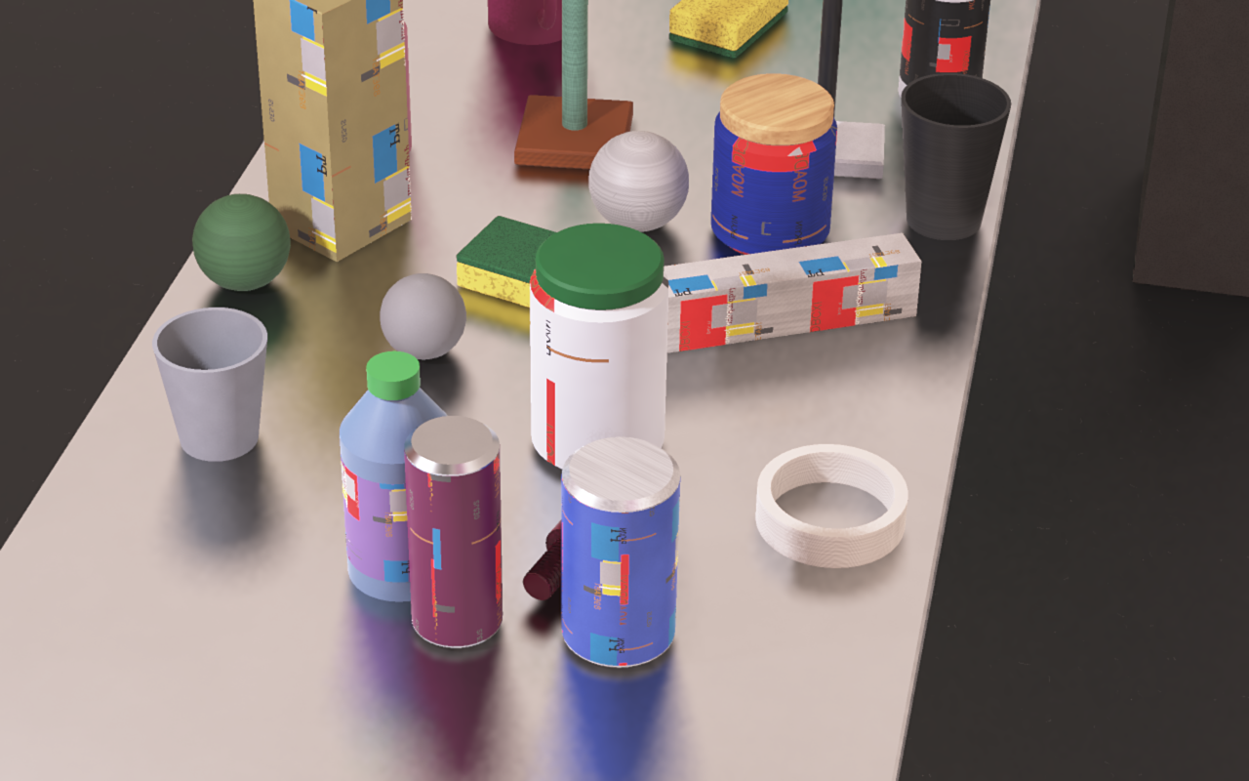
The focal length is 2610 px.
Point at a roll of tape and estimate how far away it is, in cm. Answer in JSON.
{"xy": [831, 540], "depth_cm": 156.1}
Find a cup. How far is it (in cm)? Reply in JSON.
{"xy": [950, 151], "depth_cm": 181.9}
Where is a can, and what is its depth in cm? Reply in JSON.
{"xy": [620, 551], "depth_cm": 144.3}
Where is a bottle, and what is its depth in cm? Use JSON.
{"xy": [382, 473], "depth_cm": 148.8}
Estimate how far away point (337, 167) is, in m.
1.80
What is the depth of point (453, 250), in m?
1.85
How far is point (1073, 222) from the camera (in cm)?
332.1
